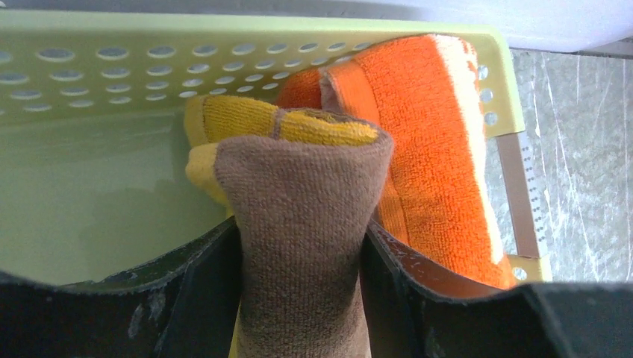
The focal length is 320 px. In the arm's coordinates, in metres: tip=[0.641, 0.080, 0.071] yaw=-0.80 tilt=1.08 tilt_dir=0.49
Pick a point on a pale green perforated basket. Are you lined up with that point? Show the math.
Pale green perforated basket: pixel (101, 71)
Spot straight below the gripper: (267, 218)
Error right in the picture ≈ -0.081 m
Error up in the picture ≈ 0.050 m
Picture right, in the arm's axes = (cos(yaw), sin(yaw)) = (cos(-0.80), sin(-0.80)) = (0.697, -0.717)
Picture up, in the arm's axes = (-sin(yaw), cos(yaw)) = (0.717, 0.697)
Move = error right · picture right + error up · picture up = -0.081 · (0.697, -0.717) + 0.050 · (0.717, 0.697) = (-0.021, 0.093) m
Goal = tip + move = (0.641, 0.080) + (-0.021, 0.093) = (0.620, 0.173) m
Length of the move = √((-0.021)² + 0.093²) = 0.095 m
Lined up (within 0.02 m)? 0.095 ≥ 0.02, so no
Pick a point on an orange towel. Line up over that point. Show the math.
Orange towel: pixel (405, 85)
Spot straight below the gripper: (267, 218)
Error right in the picture ≈ 0.030 m
Error up in the picture ≈ 0.056 m
Picture right, in the arm's axes = (cos(yaw), sin(yaw)) = (cos(-0.80), sin(-0.80)) = (0.697, -0.717)
Picture up, in the arm's axes = (-sin(yaw), cos(yaw)) = (0.717, 0.697)
Move = error right · picture right + error up · picture up = 0.030 · (0.697, -0.717) + 0.056 · (0.717, 0.697) = (0.061, 0.018) m
Goal = tip + move = (0.641, 0.080) + (0.061, 0.018) = (0.702, 0.098) m
Length of the move = √(0.061² + 0.018²) = 0.064 m
Already lined up (within 0.02 m)? 0.064 ≥ 0.02, so no
